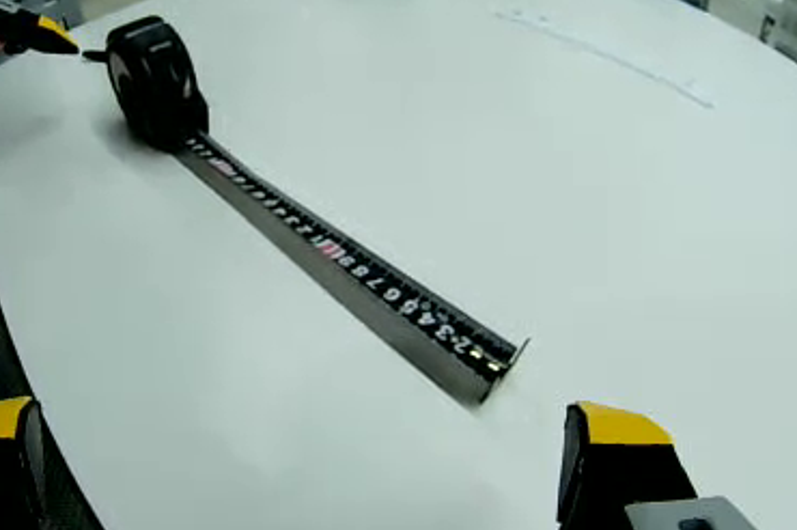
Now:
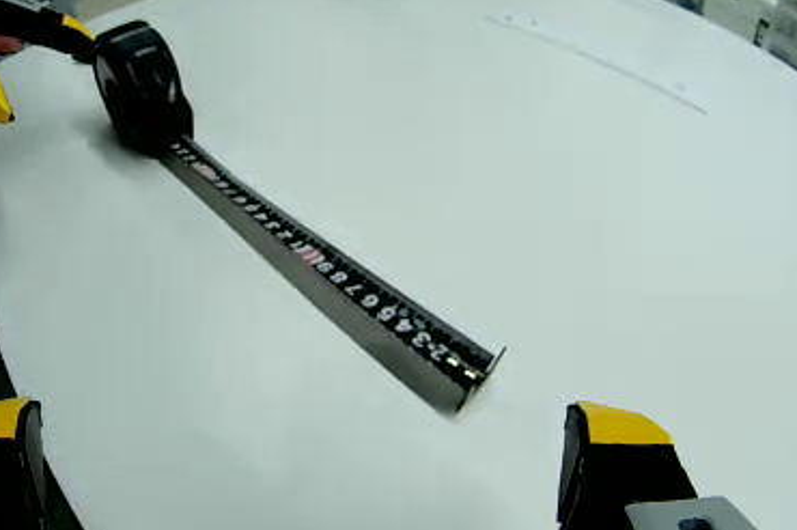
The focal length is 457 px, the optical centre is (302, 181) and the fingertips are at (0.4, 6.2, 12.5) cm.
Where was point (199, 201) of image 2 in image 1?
[215, 196]
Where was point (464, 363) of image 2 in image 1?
[488, 355]
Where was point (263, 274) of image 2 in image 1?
[282, 269]
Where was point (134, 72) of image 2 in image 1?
[149, 67]
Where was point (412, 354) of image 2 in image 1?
[436, 347]
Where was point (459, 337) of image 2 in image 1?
[482, 329]
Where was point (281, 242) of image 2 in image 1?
[300, 236]
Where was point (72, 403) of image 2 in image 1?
[82, 399]
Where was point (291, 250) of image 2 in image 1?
[312, 245]
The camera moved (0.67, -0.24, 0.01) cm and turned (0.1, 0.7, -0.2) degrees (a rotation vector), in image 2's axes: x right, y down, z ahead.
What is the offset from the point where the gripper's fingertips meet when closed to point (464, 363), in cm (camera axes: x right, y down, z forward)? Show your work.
Match in image 1: (488, 355)
Lens distortion: too large to triangulate
Depth ≈ 16.4 cm
Right of the camera ≈ 6.5 cm
Down from the camera ≈ 7.2 cm
From the fingertips = (right, down, depth) - fingertips = (6.5, 7.2, 16.4) - (0.4, 6.2, 12.5) = (6.1, 1.0, 3.9) cm
Between the fingers? no
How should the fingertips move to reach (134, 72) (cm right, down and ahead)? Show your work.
Match in image 1: (149, 67)
Lens distortion: small
With the camera's turn undone = (149, 67) rotated by (-0.1, -0.7, 0.2) degrees = (143, 67)
Shift in x = 143 - 134 = 9 px, too small to triangulate
Depth ≈ 28.0 cm
Right of the camera ≈ -11.0 cm
Down from the camera ≈ -7.2 cm
From the fingertips = (right, down, depth) - fingertips = (-11.0, -7.2, 28.0) - (0.4, 6.2, 12.5) = (-11.4, -13.4, 15.5) cm
Between the fingers? no
